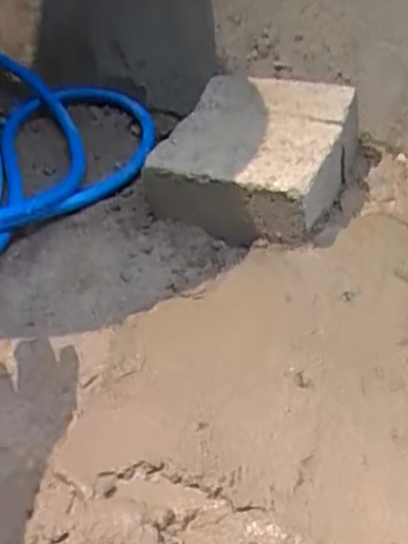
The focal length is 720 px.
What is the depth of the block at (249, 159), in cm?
88.6
